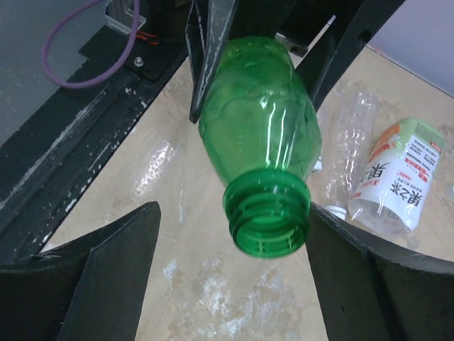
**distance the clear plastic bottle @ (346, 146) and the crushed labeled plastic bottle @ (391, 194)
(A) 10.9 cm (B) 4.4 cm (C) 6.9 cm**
(A) 10.9 cm

